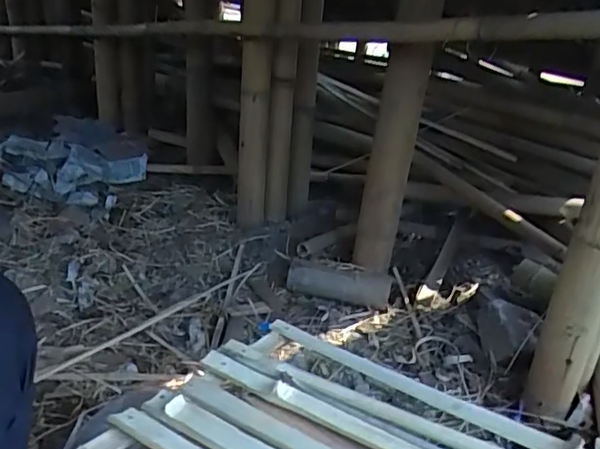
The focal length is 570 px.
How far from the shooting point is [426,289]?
139.9 centimetres

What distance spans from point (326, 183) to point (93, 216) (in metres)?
0.72

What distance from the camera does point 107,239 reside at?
1546 millimetres

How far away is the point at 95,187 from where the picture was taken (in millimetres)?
1814

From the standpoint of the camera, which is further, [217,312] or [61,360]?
[217,312]

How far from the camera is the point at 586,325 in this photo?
3.367 feet

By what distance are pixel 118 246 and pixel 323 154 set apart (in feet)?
3.03

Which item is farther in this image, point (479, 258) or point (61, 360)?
point (479, 258)

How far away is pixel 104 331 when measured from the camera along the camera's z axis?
121.3 cm

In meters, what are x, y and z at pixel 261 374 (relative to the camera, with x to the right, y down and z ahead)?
(-0.047, 0.179, 0.686)

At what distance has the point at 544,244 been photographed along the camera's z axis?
1.41 meters

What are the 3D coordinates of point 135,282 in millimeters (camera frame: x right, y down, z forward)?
(-398, 140, 1384)

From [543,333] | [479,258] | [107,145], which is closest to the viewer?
[543,333]

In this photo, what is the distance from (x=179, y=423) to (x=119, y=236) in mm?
1076

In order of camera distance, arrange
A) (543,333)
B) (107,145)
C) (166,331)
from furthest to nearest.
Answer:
(107,145)
(166,331)
(543,333)

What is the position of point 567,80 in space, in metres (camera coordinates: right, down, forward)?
(1.203, -0.648, 2.578)

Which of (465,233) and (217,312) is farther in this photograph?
(465,233)

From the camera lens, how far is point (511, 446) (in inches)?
24.35

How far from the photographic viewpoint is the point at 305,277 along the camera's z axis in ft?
4.67

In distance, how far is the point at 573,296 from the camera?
3.385 feet

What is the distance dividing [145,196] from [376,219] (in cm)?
81.0

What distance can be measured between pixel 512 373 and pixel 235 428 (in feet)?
2.53

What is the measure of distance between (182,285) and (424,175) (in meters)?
0.76
